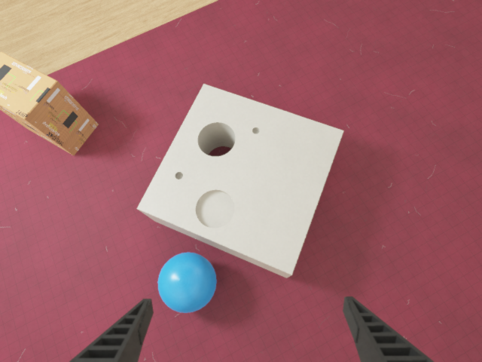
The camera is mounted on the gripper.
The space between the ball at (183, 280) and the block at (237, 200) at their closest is 1.5cm.
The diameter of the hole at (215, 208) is 3.8cm.
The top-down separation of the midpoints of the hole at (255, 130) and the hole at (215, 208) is 9.2cm.
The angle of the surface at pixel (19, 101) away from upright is 90°.
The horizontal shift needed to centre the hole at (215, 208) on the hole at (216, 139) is 7.4cm.
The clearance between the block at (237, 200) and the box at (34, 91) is 12.8cm.
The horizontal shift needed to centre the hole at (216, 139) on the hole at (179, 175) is 5.4cm.
